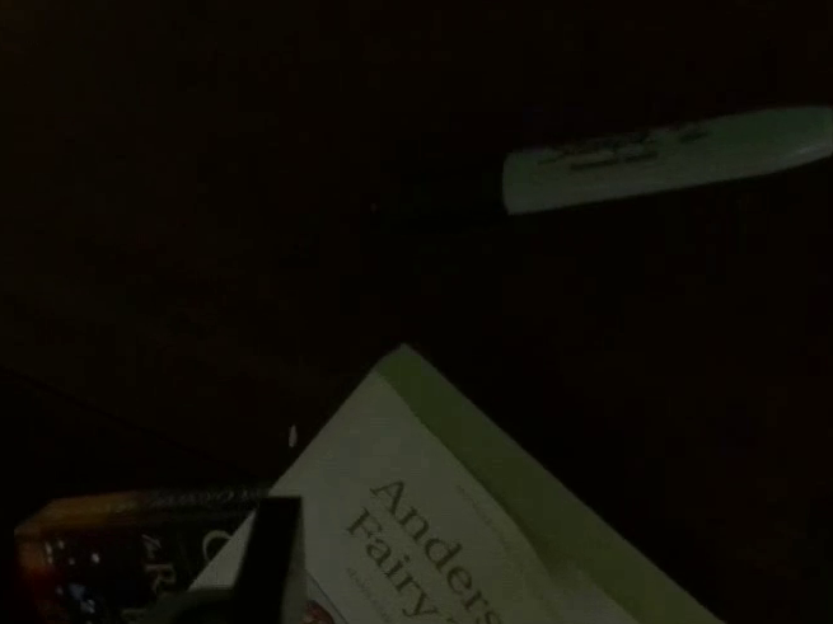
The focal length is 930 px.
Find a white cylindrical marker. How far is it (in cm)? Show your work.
Pixel: (668, 160)
Opposite edges: (604, 137), (614, 199)
Apparent span = √((614 - 604)² + (199 - 137)²) = 63 px
Physical span ≈ 1.8 cm
Depth = focal length · physical span / apparent span = 930 · 1.8 / 63 = 26.6 cm
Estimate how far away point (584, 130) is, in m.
0.274
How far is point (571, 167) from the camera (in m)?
0.269
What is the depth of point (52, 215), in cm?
39.7
